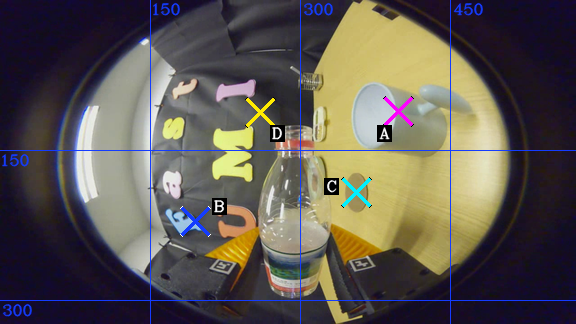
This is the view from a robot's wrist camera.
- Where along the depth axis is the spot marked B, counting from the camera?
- around 888 mm
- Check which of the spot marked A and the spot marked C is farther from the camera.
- the spot marked C
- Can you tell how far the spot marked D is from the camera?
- around 795 mm
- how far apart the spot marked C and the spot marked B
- around 1140 mm
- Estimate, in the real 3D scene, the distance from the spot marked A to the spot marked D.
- around 827 mm
